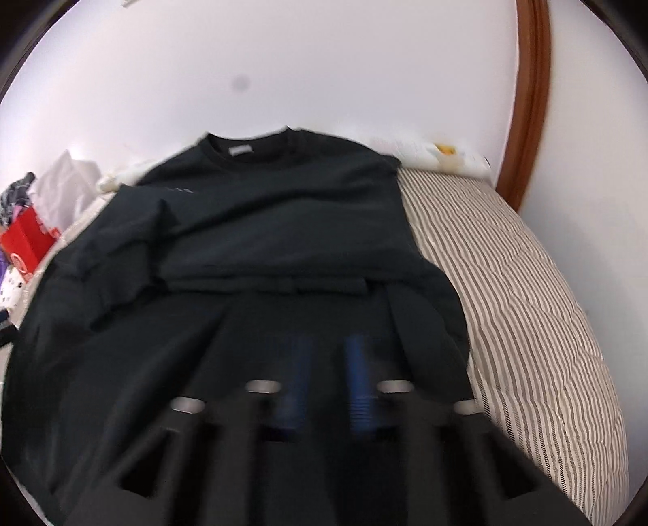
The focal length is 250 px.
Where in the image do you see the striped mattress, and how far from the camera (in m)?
[527,304], 0.164 m

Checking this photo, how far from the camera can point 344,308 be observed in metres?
0.153

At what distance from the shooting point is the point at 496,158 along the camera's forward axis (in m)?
0.362

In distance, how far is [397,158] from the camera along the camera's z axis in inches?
13.13

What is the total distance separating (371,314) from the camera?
5.82 inches

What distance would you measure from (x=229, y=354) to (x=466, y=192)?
348mm

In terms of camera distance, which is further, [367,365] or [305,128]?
[305,128]

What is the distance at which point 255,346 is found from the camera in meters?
0.128

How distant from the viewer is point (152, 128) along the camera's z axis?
30.5 centimetres

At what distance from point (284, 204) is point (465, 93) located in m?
0.363

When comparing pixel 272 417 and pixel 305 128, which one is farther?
pixel 305 128

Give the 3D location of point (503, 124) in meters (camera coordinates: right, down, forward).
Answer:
(0.310, -0.282, 0.317)

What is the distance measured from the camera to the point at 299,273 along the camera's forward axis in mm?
167

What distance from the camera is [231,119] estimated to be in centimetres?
32.0

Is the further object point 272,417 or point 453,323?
point 453,323

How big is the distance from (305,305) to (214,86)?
0.386 meters

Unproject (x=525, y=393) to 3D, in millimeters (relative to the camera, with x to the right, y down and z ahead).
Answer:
(119, 72, 111)

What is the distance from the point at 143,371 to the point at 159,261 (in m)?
0.109
